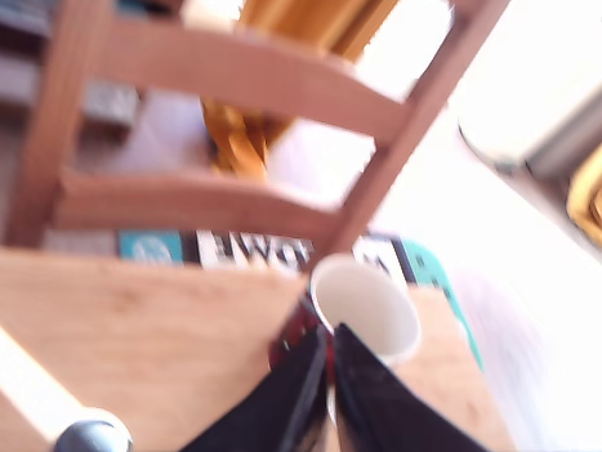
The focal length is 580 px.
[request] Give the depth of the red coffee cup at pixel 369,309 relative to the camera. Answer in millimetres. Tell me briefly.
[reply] Somewhere near 419 mm.
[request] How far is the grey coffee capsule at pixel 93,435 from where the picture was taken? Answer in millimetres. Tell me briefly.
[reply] The grey coffee capsule at pixel 93,435 sits about 286 mm away.
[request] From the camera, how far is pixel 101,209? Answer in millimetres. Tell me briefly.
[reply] 505 mm, roughly.
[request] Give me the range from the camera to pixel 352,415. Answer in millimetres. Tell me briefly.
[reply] Roughly 98 mm.
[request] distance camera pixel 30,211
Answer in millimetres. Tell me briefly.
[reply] I'd say 476 mm.
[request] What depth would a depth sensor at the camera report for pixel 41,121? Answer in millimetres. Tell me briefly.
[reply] Pixel 41,121 sits about 417 mm away.
